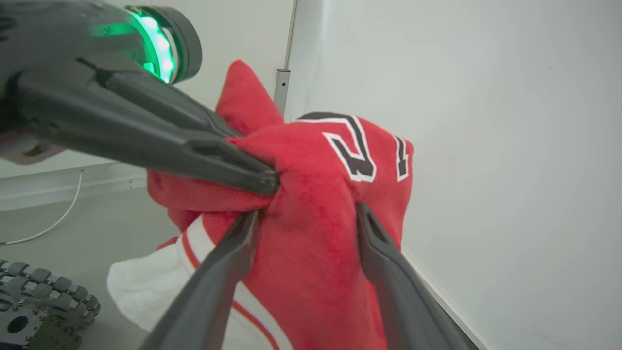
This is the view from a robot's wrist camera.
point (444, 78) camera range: 0.55 metres
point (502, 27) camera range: 0.43 metres
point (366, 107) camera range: 0.79 metres
